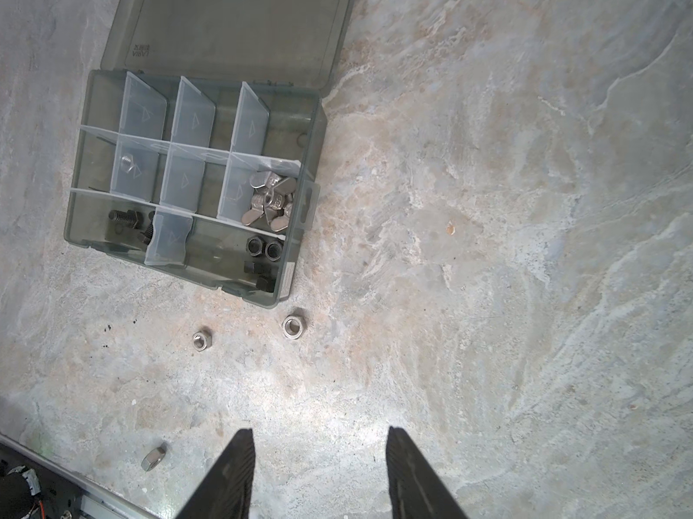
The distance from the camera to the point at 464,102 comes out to two hundred ninety-nine millimetres.
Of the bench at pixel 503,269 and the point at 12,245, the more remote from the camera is the point at 12,245.
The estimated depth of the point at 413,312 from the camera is two hundred ninety-seven millimetres.
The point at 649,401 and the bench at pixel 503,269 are one hundred forty-seven millimetres apart.
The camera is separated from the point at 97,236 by three hundred sixty-five millimetres.
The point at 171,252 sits three hundred twenty-five millimetres from the camera.
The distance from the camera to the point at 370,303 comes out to three hundred six millimetres.
